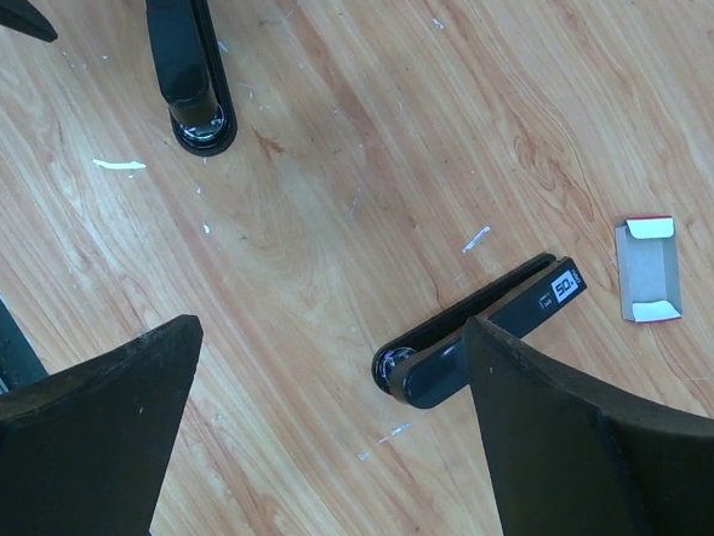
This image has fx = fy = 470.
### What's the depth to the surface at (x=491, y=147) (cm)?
about 33.8 centimeters

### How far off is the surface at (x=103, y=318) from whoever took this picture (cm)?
about 30.9 centimeters

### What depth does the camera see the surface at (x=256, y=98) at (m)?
about 0.321 meters

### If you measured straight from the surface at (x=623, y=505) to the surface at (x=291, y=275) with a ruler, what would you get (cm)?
about 27.1 centimeters

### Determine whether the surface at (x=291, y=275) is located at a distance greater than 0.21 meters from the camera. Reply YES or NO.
YES

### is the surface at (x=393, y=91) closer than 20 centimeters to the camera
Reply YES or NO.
NO

